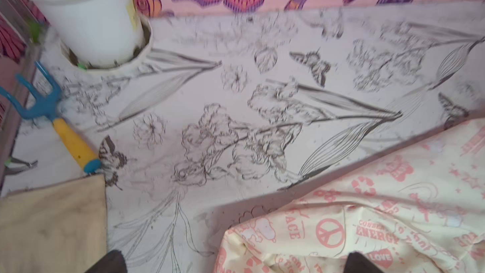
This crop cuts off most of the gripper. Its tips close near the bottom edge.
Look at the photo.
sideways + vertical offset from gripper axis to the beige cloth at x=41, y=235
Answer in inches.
left: 9.8 inches and down: 5.7 inches
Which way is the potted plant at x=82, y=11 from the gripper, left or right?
left
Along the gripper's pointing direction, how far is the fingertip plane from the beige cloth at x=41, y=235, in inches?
5.5 inches
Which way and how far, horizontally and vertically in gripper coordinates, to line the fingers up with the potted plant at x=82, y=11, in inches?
left: 8.4 inches and up: 3.7 inches
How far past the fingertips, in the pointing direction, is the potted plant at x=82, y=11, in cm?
29.3 centimeters
